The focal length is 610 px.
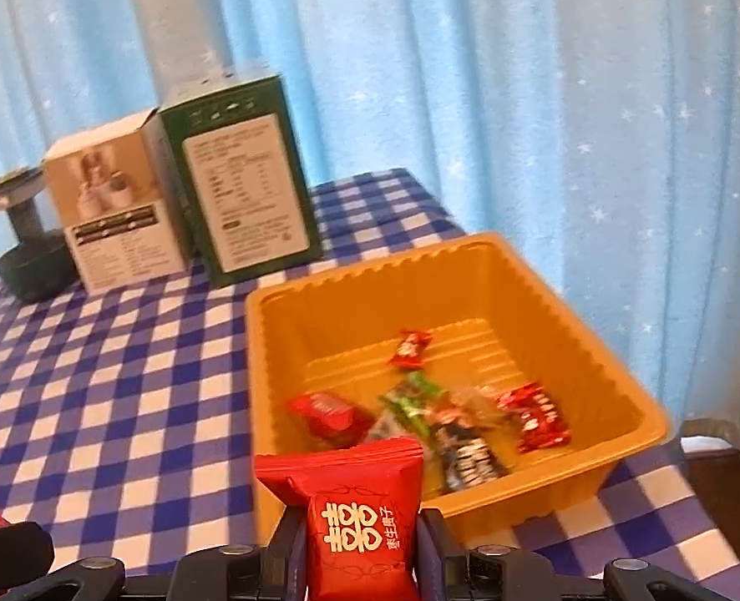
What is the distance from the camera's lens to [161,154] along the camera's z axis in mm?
703

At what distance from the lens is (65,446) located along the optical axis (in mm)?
472

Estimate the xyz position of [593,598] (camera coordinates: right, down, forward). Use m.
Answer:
(0.034, 0.044, 0.082)

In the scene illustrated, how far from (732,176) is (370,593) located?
1041 mm

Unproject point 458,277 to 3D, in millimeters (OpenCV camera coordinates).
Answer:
(73, -19, 515)

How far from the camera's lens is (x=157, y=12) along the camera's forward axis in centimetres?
76.4

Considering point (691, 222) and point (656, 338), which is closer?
point (691, 222)

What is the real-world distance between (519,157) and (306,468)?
0.858 m

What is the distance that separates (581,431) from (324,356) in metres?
0.225

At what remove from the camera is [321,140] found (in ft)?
3.033

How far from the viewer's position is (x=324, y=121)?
0.892 meters

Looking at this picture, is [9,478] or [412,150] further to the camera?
[412,150]

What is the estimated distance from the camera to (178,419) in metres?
0.480

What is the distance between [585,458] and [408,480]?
0.181 m

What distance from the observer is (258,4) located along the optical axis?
868 millimetres

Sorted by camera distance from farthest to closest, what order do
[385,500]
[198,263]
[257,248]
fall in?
[198,263]
[257,248]
[385,500]

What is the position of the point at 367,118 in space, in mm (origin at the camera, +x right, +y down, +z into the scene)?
(-4, -264, 885)

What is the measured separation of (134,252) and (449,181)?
498 mm

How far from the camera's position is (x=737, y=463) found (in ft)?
3.979

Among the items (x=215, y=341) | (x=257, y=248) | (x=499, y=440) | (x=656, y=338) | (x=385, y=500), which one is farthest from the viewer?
(x=656, y=338)

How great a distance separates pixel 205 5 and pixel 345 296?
53.6 cm

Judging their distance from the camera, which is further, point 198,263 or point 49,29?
point 49,29

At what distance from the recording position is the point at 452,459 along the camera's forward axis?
0.367 metres
